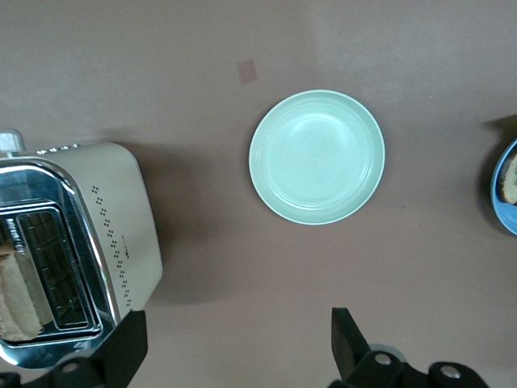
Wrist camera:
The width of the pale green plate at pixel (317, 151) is 20.1 centimetres.
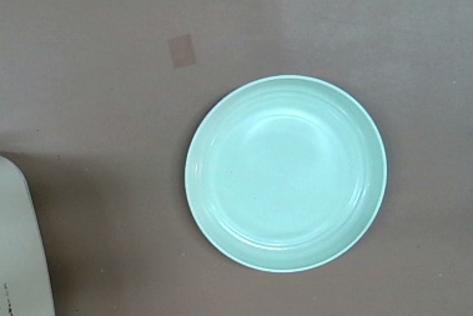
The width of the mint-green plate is 20.1 centimetres.
